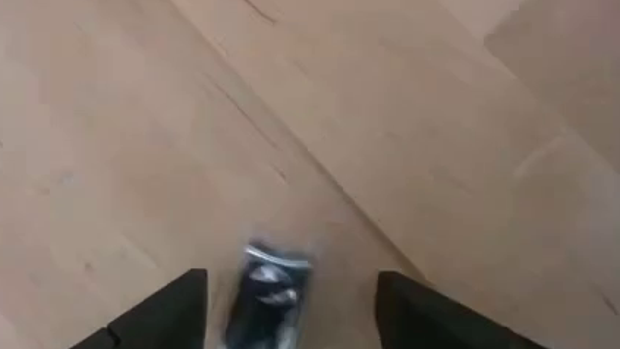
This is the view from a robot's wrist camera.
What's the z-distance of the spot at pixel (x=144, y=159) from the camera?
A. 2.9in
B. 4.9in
B.
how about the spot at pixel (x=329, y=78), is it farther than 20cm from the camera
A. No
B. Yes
A.
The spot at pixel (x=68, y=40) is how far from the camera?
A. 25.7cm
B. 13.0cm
B.
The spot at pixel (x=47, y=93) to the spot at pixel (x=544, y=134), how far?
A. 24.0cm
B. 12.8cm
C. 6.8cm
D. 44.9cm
B.
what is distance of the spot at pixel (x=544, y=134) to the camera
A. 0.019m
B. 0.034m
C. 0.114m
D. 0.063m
C.
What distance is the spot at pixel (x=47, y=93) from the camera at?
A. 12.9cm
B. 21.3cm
A.
